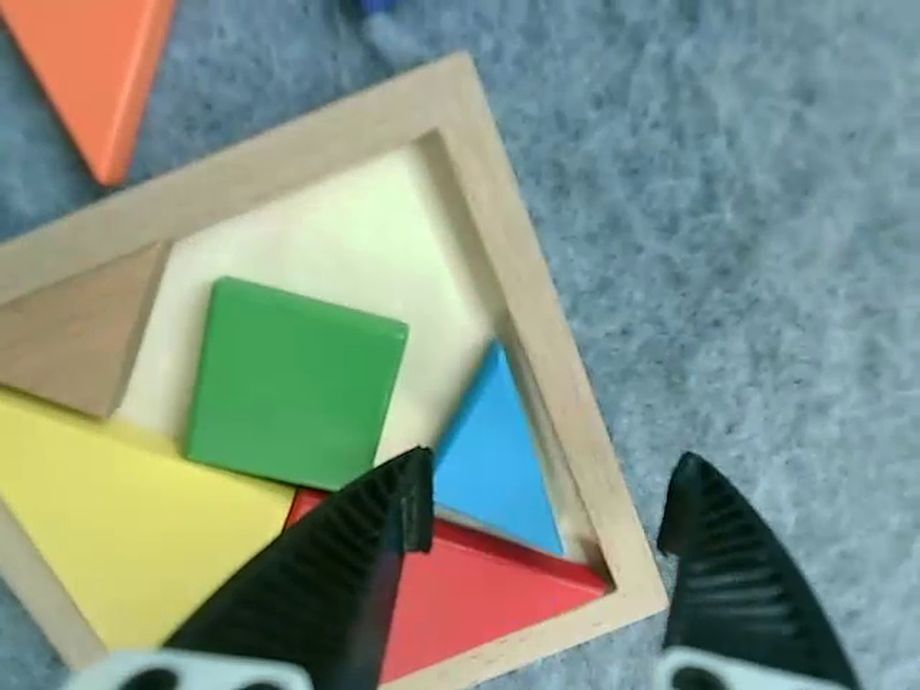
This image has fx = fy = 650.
Weighing the wood-coloured triangle near 68,334 against the red triangle near 480,588 for camera distance, the nearer is the wood-coloured triangle.
Side to side, the width of the green square is about 3.4cm.
Of the square wooden tray and the light blue triangle near 486,477, the shallower in depth is the square wooden tray.
